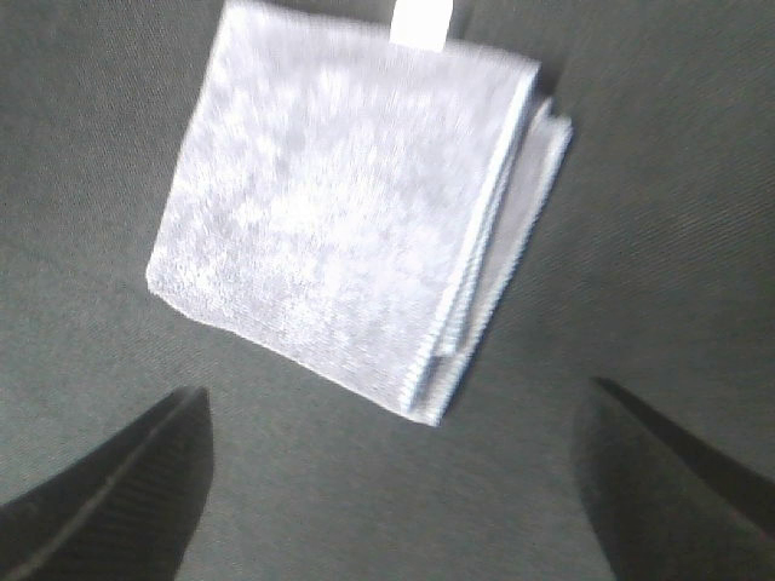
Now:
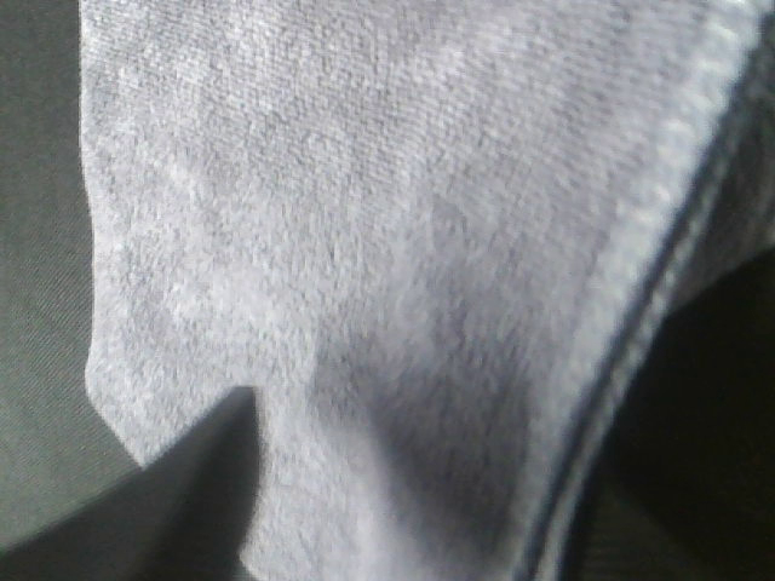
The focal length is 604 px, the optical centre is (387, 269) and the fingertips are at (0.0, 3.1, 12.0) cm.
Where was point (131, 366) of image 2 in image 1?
[198, 255]
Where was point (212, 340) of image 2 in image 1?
[269, 231]
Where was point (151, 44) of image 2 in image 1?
[263, 78]
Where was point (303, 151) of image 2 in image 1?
[349, 132]
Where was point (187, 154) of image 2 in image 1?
[273, 133]
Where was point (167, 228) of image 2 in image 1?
[244, 173]
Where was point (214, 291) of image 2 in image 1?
[274, 204]
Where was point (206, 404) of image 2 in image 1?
[259, 268]
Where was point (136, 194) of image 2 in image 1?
[226, 154]
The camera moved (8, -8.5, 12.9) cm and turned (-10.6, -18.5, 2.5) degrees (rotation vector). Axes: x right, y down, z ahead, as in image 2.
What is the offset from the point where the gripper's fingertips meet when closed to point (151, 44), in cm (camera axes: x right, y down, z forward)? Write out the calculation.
Match in image 1: (263, 78)
Lens distortion: small
Without the rotation = (263, 78) rotated by (10.6, 18.5, -2.5) degrees = (447, -49)
Disparity in x = 447 - 151 = 296 px
Pixels from centre = 447 - 387 = 60 px
Depth = (focal length * move right - pixels from centre * move ahead) / disparity = (604 * 8 - 60 * 12.9) / 296 = (4832 - 774) / 296 = 4058 / 296 = 13.7 cm
Right of the camera = (x - centre x) * depth / focal length = (151 - 387) * 13.7 / 604 = -5.4 cm
Down from the camera = (y - centre y) * depth / focal length = (44 - 269) * 13.7 / 604 = -5.1 cm
Offset = (right, down, depth) - fingertips = (-5.4, -5.1, 13.7) - (0.0, 3.1, 12.0) = (-5.4, -8.2, 1.7) cm
Between the fingers? no
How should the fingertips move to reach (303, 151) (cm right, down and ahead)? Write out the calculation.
Match in image 1: (349, 132)
Lens distortion: small
Without the rotation = (349, 132) rotated by (10.6, 18.5, -2.5) degrees = (543, -2)
Disparity in x = 543 - 303 = 240 px
Pixels from centre = 543 - 387 = 156 px
Depth = (focal length * move right - pixels from centre * move ahead) / disparity = (604 * 8 - 156 * 12.9) / 240 = (4832 - 2012.4) / 240 = 2819.6 / 240 = 11.7 cm
Right of the camera = (x - centre x) * depth / focal length = (303 - 387) * 11.7 / 604 = -1.6 cm
Down from the camera = (y - centre y) * depth / focal length = (151 - 269) * 11.7 / 604 = -2.3 cm
Offset = (right, down, depth) - fingertips = (-1.6, -2.3, 11.7) - (0.0, 3.1, 12.0) = (-1.6, -5.4, -0.3) cm
Between the fingers? no
